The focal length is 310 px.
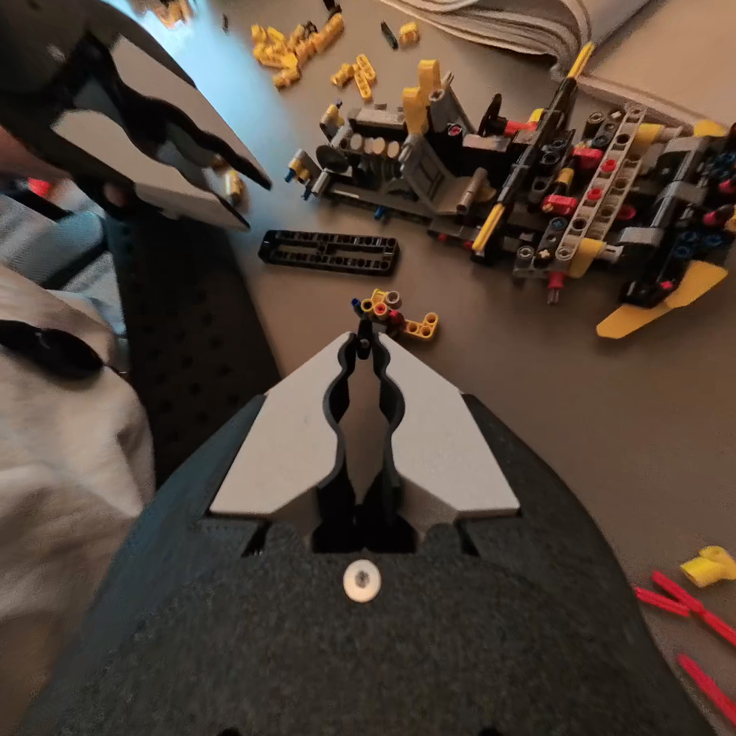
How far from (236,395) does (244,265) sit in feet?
0.363

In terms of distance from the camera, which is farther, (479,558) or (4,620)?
(4,620)

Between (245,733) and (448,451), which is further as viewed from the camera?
(448,451)

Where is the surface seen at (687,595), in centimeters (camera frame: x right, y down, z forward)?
(12.0, 8.5, 11.6)

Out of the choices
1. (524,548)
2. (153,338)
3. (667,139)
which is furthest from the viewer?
(153,338)

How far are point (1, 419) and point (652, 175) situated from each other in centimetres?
34.3

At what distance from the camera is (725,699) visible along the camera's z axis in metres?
0.106

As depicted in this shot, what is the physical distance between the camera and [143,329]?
225 millimetres

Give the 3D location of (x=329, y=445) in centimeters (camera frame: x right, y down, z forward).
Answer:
(-1.0, 2.0, 7.9)

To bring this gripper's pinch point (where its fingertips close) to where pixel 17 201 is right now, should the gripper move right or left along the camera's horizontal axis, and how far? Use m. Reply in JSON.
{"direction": "left", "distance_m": 0.541}

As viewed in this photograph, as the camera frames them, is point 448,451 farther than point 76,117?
No

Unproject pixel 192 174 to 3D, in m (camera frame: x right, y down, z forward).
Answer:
(-0.157, -0.173, 0.276)

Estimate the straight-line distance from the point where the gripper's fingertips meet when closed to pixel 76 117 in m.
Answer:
0.200

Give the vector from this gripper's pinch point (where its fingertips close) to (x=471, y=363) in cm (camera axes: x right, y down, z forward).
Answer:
(5.7, 1.3, 1.6)

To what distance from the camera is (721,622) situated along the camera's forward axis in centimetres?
11.2

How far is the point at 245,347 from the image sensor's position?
0.199 m

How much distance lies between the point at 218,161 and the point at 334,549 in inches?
12.76

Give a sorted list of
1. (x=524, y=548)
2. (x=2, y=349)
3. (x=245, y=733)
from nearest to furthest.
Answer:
(x=245, y=733), (x=524, y=548), (x=2, y=349)

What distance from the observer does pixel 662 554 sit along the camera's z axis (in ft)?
0.408

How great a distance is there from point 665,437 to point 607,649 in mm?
133

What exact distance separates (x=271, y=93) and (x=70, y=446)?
12.73 inches

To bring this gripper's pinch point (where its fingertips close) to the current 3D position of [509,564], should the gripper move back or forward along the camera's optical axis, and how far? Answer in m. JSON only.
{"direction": "back", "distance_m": 0.097}

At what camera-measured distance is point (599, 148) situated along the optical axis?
0.149 m

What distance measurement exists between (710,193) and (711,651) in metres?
0.180

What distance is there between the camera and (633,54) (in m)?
0.178

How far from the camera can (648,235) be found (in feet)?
0.425

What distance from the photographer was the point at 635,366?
14.4cm
